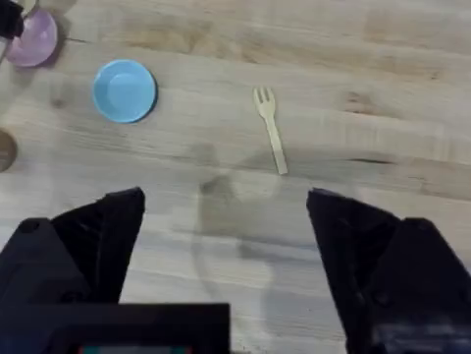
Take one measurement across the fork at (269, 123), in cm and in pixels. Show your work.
Real size ≈ 11.6 cm
Endpoints: (261, 87), (282, 174)
Size in pixels = sqrt((282 - 261)^2 + (174 - 87)^2) = 89 px
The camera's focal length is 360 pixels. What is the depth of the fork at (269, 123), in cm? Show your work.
Distance from the camera = focal length * real size / size in pixels = 360 * 11.6 / 89 = 46.9 cm
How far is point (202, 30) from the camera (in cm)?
46.1
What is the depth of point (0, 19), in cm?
35.4
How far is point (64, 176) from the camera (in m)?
0.462
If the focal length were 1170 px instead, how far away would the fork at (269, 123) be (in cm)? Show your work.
Distance from the camera = focal length * real size / size in pixels = 1170 * 11.6 / 89 = 152.5 cm
